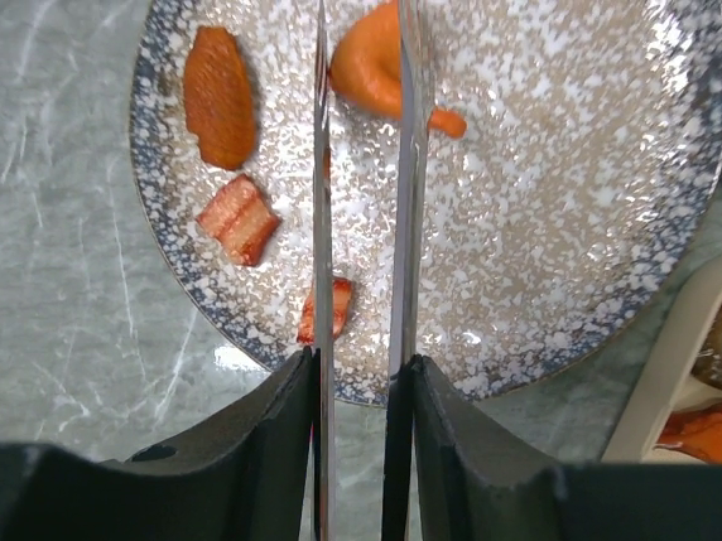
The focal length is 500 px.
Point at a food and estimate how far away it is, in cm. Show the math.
Pixel: (217, 95)
Edge pixels: (211, 27), (225, 167)
Size in the image = √((225 − 211)² + (167 − 27)²) = 141 px
Actual size ≈ 6.6 cm
Depth = focal length × actual size ÷ size in the image = 500 × 6.6 ÷ 141 = 23.4 cm
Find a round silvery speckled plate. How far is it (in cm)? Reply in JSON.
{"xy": [571, 194], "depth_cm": 23.2}
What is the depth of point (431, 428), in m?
0.097
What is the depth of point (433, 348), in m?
0.248
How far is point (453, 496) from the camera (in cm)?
6.5
